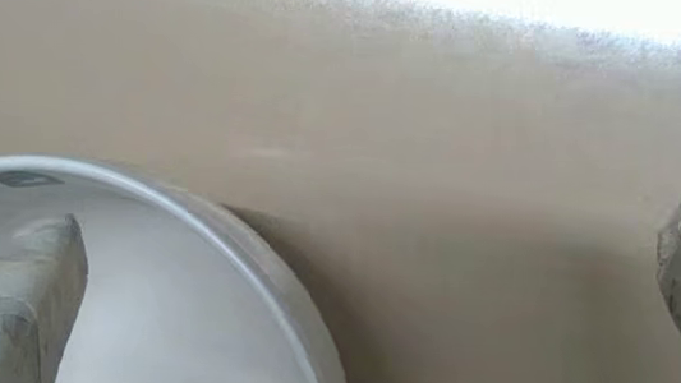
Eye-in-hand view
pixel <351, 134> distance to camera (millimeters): 195
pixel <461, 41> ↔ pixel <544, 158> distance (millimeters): 32
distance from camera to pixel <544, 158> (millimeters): 186
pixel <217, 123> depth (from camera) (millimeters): 202
